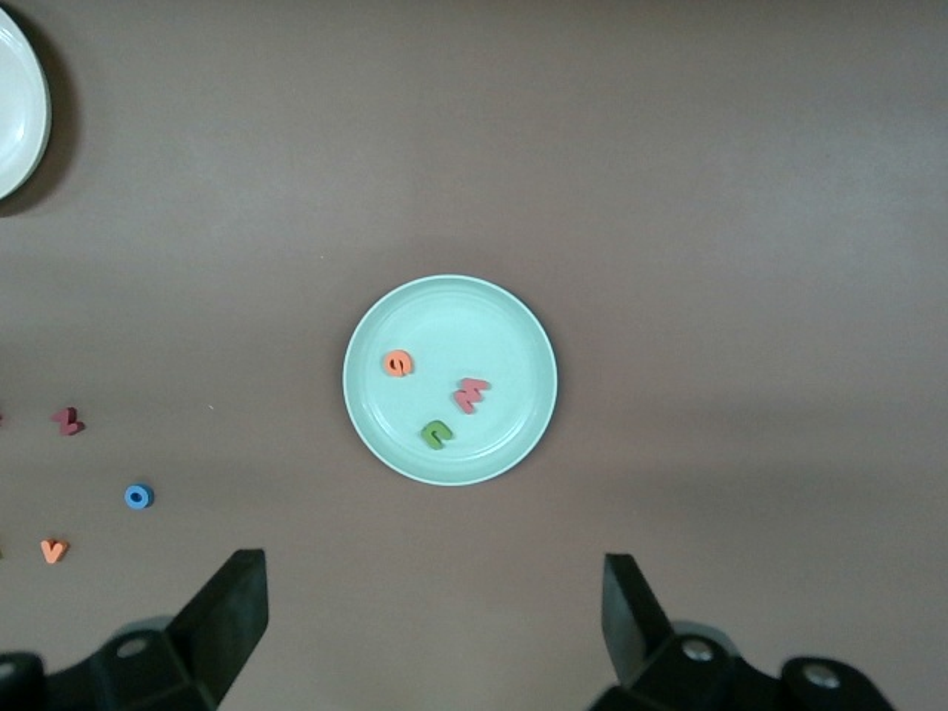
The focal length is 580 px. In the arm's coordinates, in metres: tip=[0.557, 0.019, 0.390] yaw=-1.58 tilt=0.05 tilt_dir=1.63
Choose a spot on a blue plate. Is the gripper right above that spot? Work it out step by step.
Blue plate: at (462, 326)
Spot straight below the gripper: (483, 372)
Offset right in the image ~ -0.019 m
Offset up in the image ~ 0.043 m
Image right, in the arm's axes = (cos(yaw), sin(yaw)) = (cos(-1.58), sin(-1.58)) = (-0.009, -1.000)
Image up, in the arm's axes = (-sin(yaw), cos(yaw)) = (1.000, -0.009)
Move = offset right * image right + offset up * image up = -0.019 * (-0.009, -1.000) + 0.043 * (1.000, -0.009) = (0.043, 0.019) m
New position = tip + move = (0.557, 0.019) + (0.043, 0.019) = (0.600, 0.038) m
Length of the move = sqrt(0.043**2 + 0.019**2) = 0.047 m
Lined up (within 0.02 m)? 0.047 >= 0.02, so no
